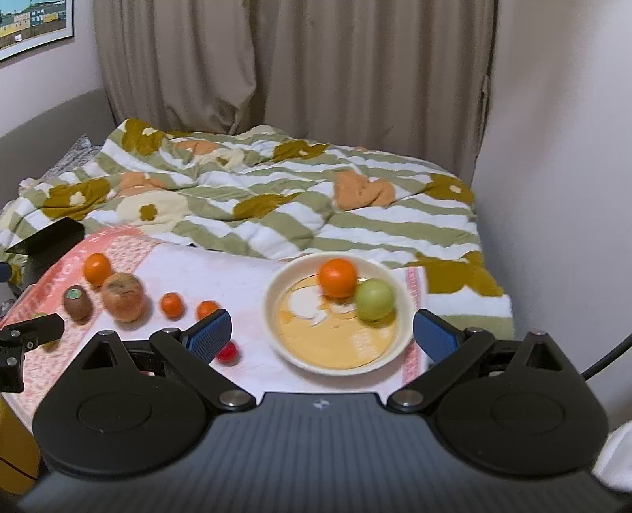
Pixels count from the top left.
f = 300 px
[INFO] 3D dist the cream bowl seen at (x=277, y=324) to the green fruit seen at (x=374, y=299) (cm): 12.9
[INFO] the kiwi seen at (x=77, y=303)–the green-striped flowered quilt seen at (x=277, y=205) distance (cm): 63.4
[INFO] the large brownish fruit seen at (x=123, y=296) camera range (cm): 32.8
